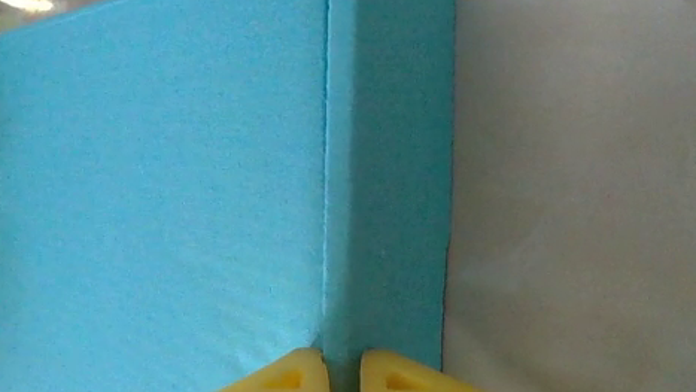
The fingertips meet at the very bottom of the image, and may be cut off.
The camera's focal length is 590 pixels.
Q: Figure out whether the box near column 193, row 187 lies left or right of the hand.
A: left
Q: Is the box near column 193, row 187 beyond where the jaws end up after a 0.02 m advance along their pointing direction? (yes/no)
A: yes
Q: How far is the box near column 193, row 187 from the tool's pointing line, up or down, in the wrist camera image, in meters?
A: up: 0.018 m
